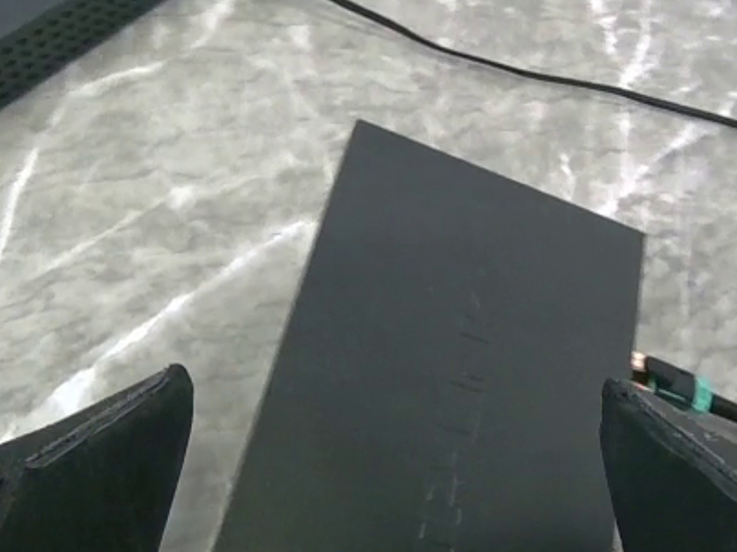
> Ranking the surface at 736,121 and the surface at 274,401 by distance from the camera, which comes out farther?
the surface at 736,121
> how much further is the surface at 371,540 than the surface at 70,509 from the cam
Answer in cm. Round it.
6 cm
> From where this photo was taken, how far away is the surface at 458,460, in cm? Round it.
18 cm
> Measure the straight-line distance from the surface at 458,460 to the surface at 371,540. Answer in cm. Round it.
3 cm
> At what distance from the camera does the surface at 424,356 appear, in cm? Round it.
19 cm
